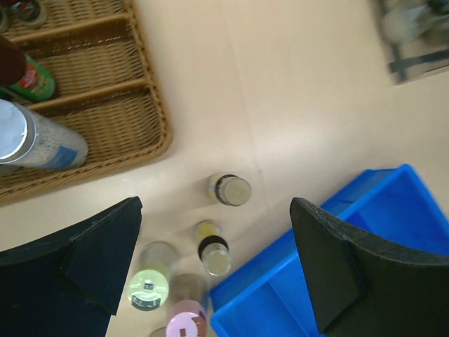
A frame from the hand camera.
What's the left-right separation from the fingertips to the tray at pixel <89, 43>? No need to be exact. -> 19 cm to the left, more or less.
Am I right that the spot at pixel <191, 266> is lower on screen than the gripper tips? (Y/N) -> Y.
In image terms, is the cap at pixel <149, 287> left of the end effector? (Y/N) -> Y
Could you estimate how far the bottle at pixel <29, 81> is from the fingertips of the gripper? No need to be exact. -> About 31 cm.
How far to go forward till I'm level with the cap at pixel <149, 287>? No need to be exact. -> 1 cm more.
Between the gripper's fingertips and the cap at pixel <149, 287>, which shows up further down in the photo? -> The cap at pixel <149, 287> is further down in the photo.
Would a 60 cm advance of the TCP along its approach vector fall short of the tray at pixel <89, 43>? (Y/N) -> N
